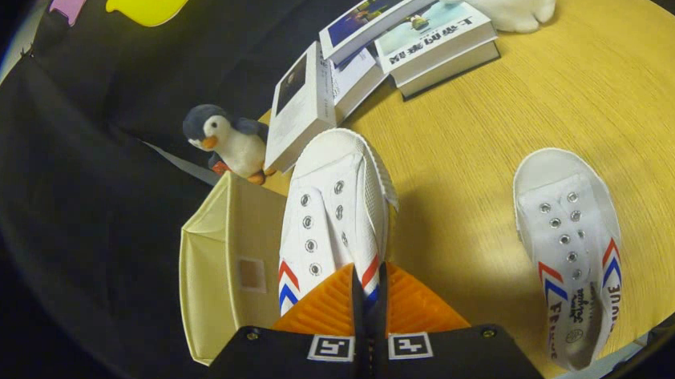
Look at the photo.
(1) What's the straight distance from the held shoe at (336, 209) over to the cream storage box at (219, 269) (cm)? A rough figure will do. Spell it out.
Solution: thirty-two centimetres
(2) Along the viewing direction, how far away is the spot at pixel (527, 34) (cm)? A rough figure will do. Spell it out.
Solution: twenty-three centimetres
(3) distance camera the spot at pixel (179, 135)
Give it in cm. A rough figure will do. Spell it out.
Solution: eighty-nine centimetres
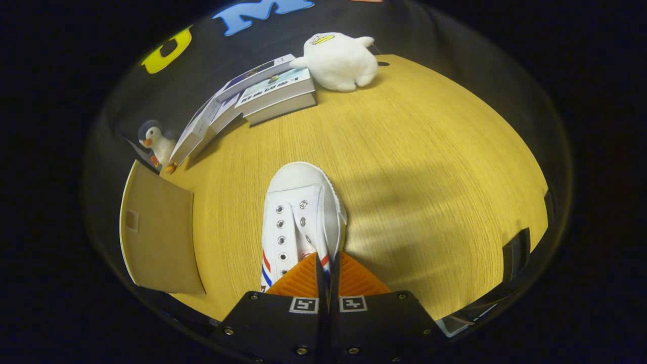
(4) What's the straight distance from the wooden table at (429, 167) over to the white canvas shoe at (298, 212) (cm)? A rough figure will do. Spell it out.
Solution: seventeen centimetres
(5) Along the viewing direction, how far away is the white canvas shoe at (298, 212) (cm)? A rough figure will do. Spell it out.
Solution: fifteen centimetres
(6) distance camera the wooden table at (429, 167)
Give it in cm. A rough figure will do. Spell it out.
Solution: eighteen centimetres
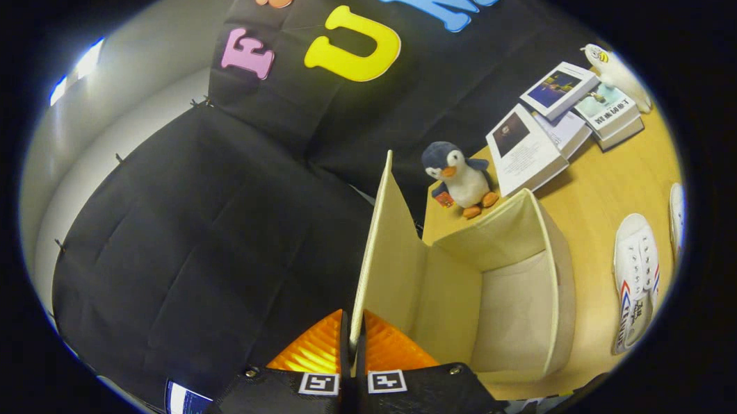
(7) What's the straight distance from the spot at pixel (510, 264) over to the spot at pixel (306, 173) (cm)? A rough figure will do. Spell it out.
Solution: ninety-five centimetres
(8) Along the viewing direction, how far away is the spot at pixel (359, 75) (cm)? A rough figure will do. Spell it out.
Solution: seventy-one centimetres
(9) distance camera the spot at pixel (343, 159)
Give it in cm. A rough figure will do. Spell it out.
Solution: one hundred seven centimetres
